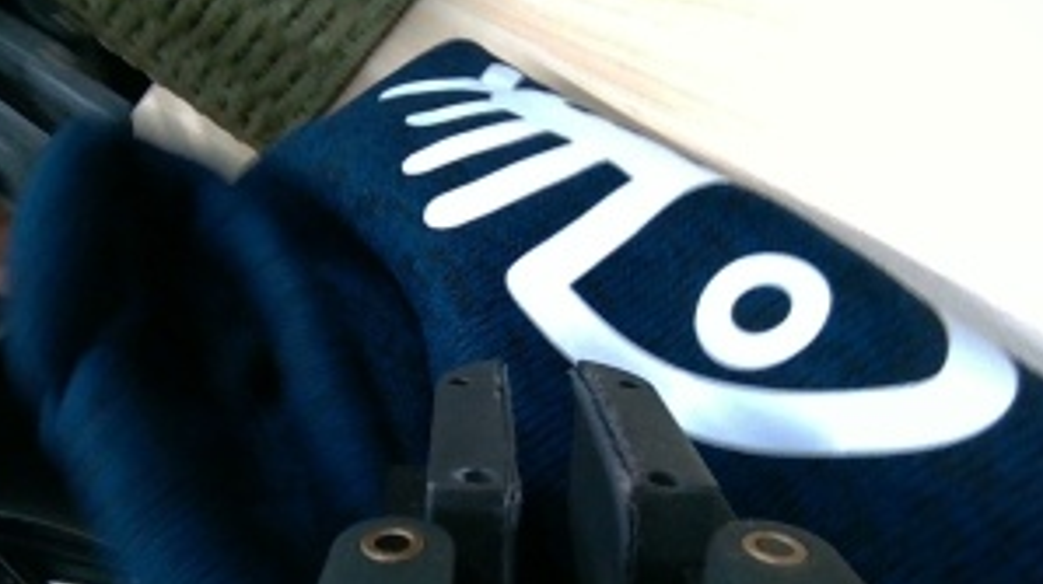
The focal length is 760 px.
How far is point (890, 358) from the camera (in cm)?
12.0
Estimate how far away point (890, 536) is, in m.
0.099
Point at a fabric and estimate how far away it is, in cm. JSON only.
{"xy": [463, 225], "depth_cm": 18.1}
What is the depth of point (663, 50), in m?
0.215
